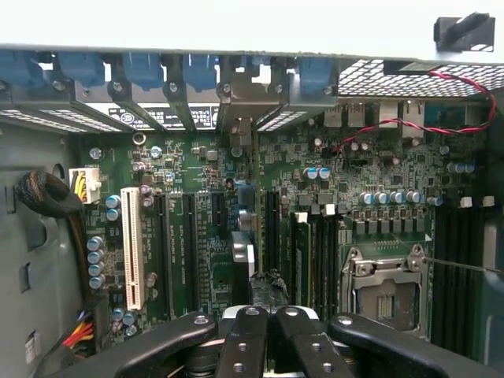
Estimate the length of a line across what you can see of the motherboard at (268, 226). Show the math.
Real span ≈ 27.4 cm
Edge pixels: (86, 229), (435, 225)
Span in pixels = sqrt((435 - 86)^2 + (229 - 225)^2) = 349 px
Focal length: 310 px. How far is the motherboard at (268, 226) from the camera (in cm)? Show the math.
Distance from the camera = focal length * real span / span in pixels = 310 * 27.4 / 349 = 24.3 cm
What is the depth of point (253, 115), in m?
0.151
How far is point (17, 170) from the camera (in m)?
0.158
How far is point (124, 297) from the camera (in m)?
0.226
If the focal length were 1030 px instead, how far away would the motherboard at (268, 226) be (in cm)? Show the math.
Distance from the camera = focal length * real span / span in pixels = 1030 * 27.4 / 349 = 80.9 cm
